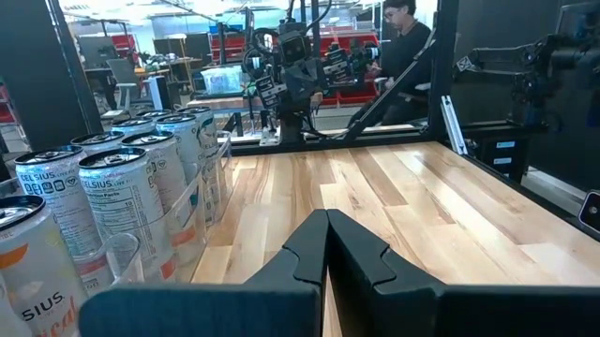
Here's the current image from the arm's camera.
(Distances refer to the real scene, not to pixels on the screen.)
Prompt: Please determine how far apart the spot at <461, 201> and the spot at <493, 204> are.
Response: around 1.8 in

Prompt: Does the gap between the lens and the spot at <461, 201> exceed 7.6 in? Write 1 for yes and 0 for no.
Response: 1

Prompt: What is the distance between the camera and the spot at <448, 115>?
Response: around 28.1 in

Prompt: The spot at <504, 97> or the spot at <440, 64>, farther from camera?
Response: the spot at <504, 97>

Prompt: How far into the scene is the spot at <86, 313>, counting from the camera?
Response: around 1.4 in

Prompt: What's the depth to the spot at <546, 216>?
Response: around 16.5 in

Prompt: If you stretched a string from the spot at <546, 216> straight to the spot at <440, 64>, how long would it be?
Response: around 16.6 in

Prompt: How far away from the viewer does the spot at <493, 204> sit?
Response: around 18.2 in

